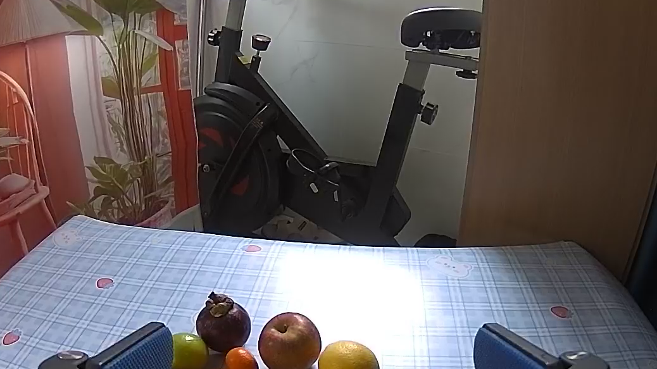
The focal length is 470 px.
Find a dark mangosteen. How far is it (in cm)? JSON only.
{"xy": [223, 330], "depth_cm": 49.1}
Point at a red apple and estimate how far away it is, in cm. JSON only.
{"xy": [290, 344], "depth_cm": 45.8}
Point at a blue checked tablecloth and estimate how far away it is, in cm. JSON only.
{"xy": [451, 331], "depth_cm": 54.0}
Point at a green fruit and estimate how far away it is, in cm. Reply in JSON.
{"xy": [188, 354], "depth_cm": 46.1}
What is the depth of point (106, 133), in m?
1.15
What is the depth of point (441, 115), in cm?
139.8
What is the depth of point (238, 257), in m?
0.69
